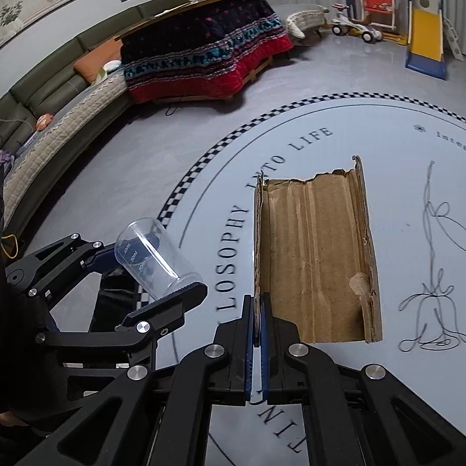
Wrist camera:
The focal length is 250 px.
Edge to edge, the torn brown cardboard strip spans 0.059 meters.
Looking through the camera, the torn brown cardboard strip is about 0.118 meters away.
